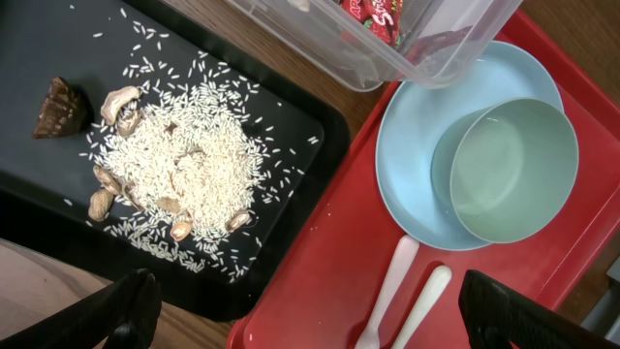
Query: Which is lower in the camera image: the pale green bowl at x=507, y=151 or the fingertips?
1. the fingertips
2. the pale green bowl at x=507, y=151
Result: 1.
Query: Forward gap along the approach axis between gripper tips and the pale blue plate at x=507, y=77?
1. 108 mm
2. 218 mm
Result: 2.
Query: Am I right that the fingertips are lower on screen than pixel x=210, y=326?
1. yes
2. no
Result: 2.
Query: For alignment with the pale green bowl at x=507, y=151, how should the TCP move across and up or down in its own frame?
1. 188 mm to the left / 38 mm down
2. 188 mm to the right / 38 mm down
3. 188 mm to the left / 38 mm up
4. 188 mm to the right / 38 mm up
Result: 2.
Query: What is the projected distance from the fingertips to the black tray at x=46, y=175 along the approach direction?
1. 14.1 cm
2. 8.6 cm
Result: 1.
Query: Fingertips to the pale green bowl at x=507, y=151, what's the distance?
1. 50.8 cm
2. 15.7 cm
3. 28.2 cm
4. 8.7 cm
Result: 3.
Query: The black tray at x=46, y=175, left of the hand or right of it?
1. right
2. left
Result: 2.
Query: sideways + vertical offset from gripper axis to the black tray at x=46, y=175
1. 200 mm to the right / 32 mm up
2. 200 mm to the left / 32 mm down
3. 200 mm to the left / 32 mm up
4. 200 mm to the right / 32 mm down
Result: 2.
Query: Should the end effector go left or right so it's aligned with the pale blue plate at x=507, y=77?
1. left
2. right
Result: 2.
